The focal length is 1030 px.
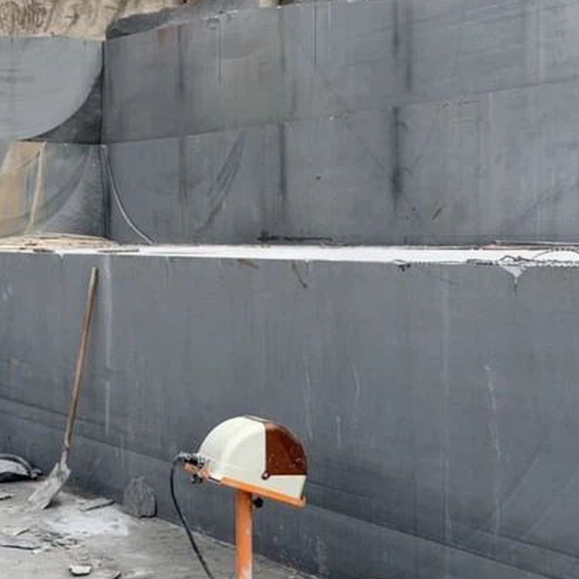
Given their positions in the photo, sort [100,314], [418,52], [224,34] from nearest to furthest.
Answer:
[100,314], [418,52], [224,34]

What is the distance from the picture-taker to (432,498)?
368cm

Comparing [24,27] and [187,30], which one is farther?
[24,27]

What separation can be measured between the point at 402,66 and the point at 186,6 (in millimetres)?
5117

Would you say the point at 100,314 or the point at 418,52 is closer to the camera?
the point at 100,314

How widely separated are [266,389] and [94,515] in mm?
1484

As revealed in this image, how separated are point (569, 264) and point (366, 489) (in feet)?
4.04

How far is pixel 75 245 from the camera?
9182mm

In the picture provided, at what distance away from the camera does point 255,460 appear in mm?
3324

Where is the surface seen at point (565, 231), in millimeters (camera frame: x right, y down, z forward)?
(1796, -376, 6854)

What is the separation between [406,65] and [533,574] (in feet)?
17.5

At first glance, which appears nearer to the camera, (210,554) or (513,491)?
(513,491)

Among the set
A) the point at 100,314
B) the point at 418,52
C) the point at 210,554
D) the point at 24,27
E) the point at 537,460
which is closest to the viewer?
the point at 537,460

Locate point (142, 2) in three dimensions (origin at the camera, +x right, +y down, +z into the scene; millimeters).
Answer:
(-2041, -3975, 14316)

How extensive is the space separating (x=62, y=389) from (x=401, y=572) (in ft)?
9.31

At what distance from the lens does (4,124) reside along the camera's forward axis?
10781 millimetres

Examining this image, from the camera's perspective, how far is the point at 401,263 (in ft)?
12.5

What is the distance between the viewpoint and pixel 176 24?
10522 mm

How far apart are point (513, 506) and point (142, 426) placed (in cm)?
244

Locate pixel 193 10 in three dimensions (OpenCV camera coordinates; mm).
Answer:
(-1144, -3290, 12242)

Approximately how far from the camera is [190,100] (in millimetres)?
10042

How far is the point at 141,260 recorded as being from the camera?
530 centimetres

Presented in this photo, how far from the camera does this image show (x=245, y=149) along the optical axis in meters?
9.31
